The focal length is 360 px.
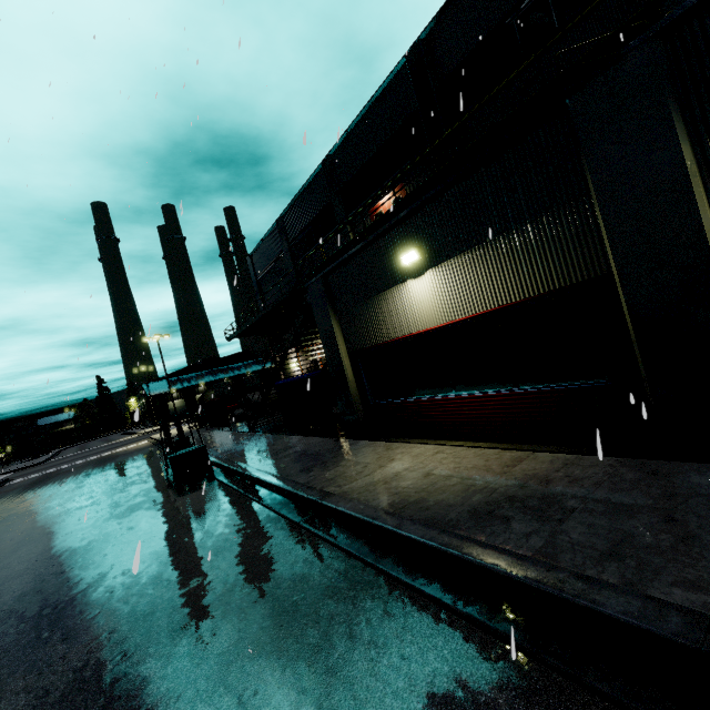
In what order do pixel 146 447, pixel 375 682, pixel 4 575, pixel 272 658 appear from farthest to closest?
pixel 146 447 > pixel 4 575 > pixel 272 658 > pixel 375 682

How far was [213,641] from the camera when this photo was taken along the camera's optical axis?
12.2 feet

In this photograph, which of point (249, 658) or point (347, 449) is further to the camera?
point (347, 449)

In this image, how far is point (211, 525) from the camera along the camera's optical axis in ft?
23.5

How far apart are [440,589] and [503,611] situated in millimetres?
637

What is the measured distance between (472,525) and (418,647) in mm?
1486

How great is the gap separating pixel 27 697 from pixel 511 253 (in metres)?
8.33

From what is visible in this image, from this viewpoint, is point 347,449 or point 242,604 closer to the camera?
point 242,604

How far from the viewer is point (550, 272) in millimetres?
5594

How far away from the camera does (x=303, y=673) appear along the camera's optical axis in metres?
3.03

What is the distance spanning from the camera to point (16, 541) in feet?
32.7

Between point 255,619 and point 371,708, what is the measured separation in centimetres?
183

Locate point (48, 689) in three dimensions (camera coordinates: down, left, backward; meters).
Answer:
(3.46, 3.17, -3.67)

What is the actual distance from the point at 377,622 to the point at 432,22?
65.8 feet

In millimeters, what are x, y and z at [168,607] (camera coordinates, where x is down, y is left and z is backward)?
(3274, 2425, -4605)

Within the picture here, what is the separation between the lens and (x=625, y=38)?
1024cm

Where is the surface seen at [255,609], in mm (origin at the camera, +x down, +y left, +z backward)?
(2922, 1140, -4074)

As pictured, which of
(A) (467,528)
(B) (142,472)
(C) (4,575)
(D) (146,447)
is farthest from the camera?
(D) (146,447)

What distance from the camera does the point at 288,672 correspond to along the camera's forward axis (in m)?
3.08

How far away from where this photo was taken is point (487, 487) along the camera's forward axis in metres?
4.98

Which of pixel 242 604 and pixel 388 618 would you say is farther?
pixel 242 604

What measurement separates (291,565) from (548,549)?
10.6ft

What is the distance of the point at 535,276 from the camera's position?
5797 mm
